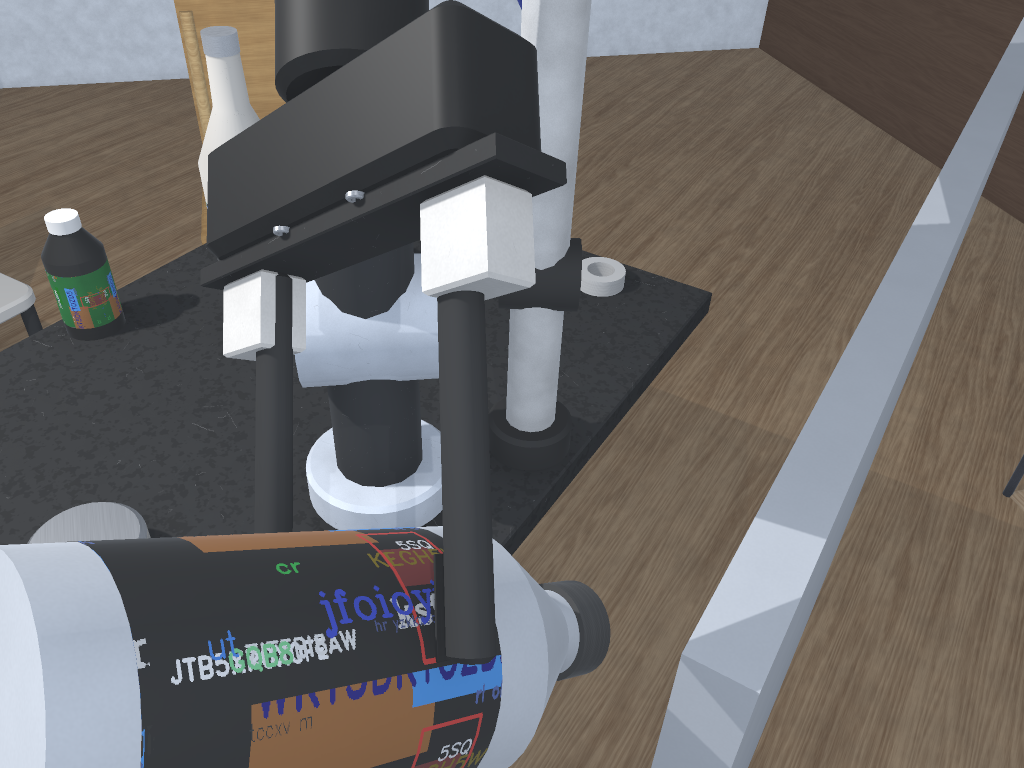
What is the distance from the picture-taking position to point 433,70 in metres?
0.193

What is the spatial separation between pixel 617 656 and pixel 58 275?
115.9cm

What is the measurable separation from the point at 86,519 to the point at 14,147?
10.375ft

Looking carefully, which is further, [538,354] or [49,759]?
[538,354]

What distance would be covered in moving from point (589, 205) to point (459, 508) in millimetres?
2906

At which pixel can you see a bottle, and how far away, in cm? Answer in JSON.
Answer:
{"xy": [272, 654], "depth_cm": 16.6}

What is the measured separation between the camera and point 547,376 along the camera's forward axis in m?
0.707

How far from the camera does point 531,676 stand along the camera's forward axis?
21.5 cm

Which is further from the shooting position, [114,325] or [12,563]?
[114,325]

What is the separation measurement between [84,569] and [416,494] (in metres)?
0.523

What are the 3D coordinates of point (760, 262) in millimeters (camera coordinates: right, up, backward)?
(792, 387, -2739)

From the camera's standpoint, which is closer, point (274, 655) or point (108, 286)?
point (274, 655)

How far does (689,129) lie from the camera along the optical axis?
3.582 m

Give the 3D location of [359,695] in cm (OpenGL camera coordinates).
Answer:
(-3.1, -6.4, -17.7)

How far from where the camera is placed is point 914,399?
2.215 m

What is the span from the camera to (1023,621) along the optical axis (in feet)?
5.512

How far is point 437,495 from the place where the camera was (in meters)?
0.691

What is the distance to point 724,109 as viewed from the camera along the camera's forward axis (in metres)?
3.775
